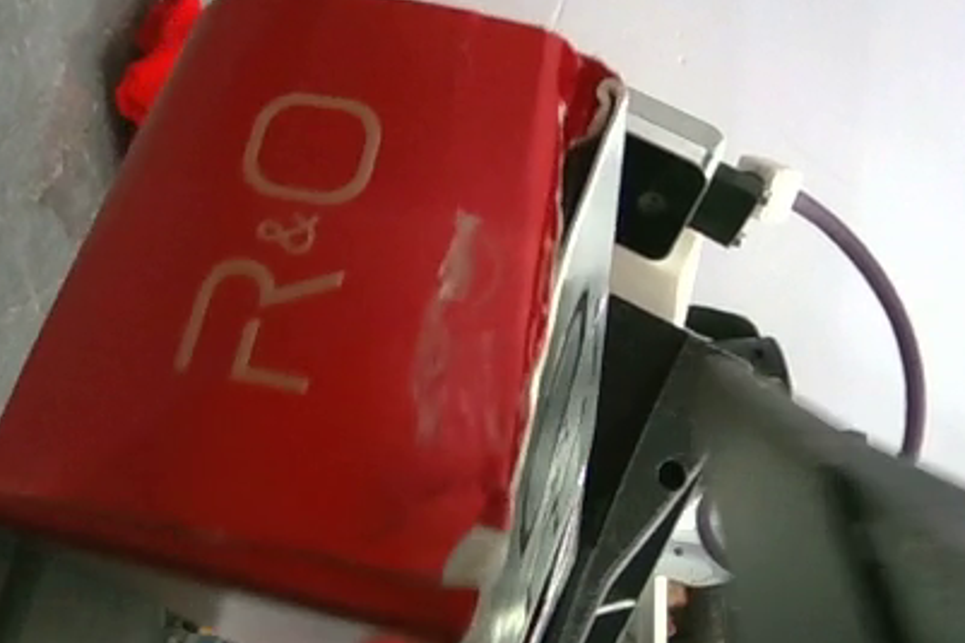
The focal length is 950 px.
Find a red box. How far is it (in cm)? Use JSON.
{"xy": [275, 398], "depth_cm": 8.2}
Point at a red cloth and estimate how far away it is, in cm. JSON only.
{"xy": [167, 20], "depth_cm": 49.5}
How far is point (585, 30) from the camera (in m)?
0.779
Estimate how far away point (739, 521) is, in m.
0.122
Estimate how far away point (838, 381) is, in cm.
89.8
